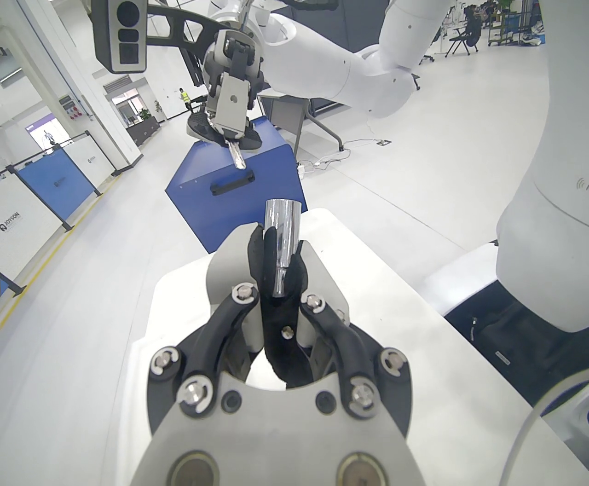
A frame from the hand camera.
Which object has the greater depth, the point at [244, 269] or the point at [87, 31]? The point at [87, 31] sits farther back.
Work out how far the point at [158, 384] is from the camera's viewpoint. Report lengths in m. About 0.063 meters from the camera.
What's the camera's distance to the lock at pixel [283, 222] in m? Depth: 0.117 meters.
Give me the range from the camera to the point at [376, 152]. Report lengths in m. Its depth is about 2.286 meters.
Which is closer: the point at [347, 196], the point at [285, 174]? The nearer one is the point at [285, 174].
